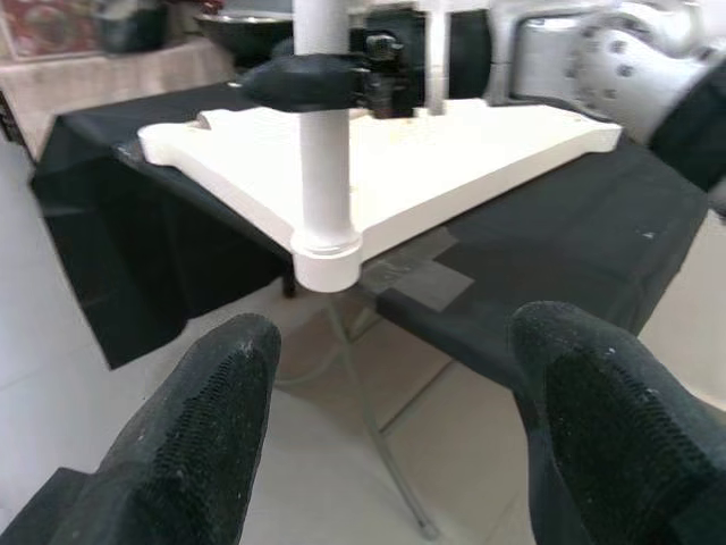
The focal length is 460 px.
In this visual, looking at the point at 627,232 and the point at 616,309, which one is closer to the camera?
the point at 616,309

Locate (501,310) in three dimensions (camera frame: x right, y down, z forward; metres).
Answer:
(0.104, 0.032, 0.357)

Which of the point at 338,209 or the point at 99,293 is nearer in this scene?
the point at 338,209

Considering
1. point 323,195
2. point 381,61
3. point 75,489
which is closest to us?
point 75,489

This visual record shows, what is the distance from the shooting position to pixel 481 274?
396mm

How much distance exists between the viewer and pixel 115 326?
0.916m

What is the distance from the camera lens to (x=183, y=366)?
7.7 cm

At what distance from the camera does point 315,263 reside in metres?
0.357

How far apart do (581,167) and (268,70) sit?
0.450m

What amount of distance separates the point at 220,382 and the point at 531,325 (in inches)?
2.39

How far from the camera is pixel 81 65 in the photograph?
3.315 feet

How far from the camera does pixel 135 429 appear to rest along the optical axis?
0.064m

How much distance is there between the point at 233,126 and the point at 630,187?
48.8 cm

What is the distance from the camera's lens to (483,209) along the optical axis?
19.01 inches

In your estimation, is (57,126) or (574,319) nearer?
(574,319)

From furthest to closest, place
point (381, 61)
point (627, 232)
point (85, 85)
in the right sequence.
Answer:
point (85, 85) → point (627, 232) → point (381, 61)

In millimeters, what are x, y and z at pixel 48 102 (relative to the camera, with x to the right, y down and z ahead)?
(-692, -360, 998)

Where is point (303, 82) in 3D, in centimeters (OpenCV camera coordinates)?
(-3.3, -9.7, 24.2)

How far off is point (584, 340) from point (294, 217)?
34.4cm

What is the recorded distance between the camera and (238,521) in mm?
73

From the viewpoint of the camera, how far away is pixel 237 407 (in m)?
0.074

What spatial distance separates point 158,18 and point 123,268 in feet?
2.119

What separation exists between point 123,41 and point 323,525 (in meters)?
1.119
